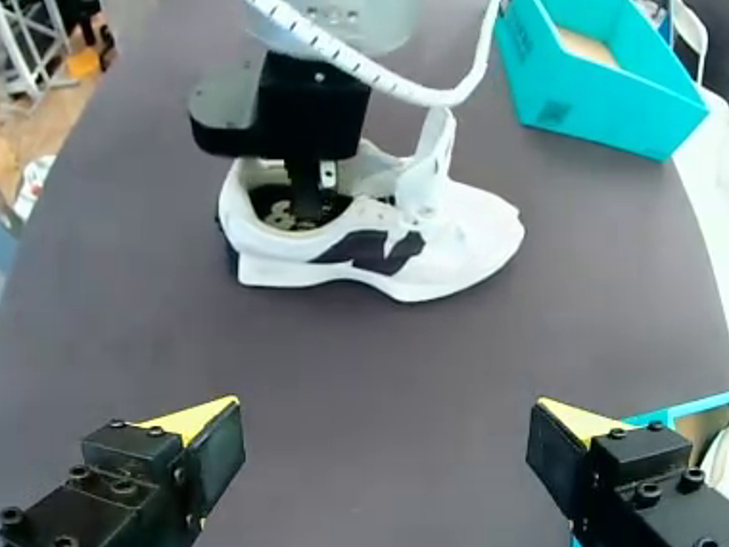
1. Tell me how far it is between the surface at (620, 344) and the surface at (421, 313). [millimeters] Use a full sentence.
The actual distance between the surface at (620, 344) and the surface at (421, 313) is close to 242 mm.
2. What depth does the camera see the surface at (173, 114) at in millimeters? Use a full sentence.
The depth at the surface at (173, 114) is 461 mm.
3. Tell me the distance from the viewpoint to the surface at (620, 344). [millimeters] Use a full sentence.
The z-distance from the camera to the surface at (620, 344) is 393 mm.
